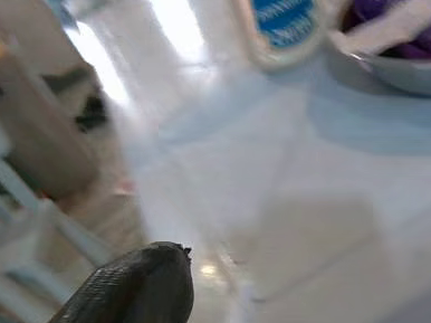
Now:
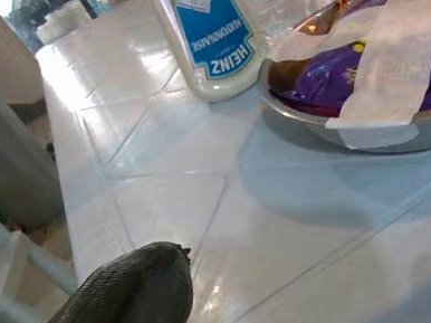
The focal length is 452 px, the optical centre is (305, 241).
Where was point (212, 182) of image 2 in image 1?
[277, 148]
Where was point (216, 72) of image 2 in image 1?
[279, 42]
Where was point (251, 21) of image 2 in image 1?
out of view
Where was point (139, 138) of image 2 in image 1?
[196, 104]
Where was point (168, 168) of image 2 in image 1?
[230, 133]
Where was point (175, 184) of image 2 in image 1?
[239, 149]
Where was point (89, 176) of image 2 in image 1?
[149, 139]
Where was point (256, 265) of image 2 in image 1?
[328, 225]
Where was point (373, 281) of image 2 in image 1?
out of view
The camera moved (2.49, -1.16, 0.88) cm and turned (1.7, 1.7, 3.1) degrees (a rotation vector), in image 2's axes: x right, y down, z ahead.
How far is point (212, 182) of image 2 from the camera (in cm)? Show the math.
In image 1: (277, 148)
Lens distortion: small
Corrected for the turn = (277, 148) rotated by (-1.7, -1.7, -3.1) degrees = (259, 164)
Parallax in x = 259 - 212 = 47 px
Pixels from centre = 259 - 305 = -46 px
Depth = (focal length · move right - pixels from centre · move ahead) / parallax = (452 · 2.49 - (-46) · 0.88) / 47 = (1125.48 - (-40.48)) / 47 = 1165.96 / 47 = 24.8 cm
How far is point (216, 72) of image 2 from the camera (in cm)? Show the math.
In image 1: (279, 42)
Lens distortion: small
Corrected for the turn = (279, 42) rotated by (-1.7, -1.7, -3.1) degrees = (256, 59)
Parallax in x = 256 - 216 = 40 px
Pixels from centre = 256 - 305 = -49 px
Depth = (focal length · move right - pixels from centre · move ahead) / parallax = (452 · 2.49 - (-49) · 0.88) / 40 = (1125.48 - (-43.12)) / 40 = 1168.6 / 40 = 29.2 cm
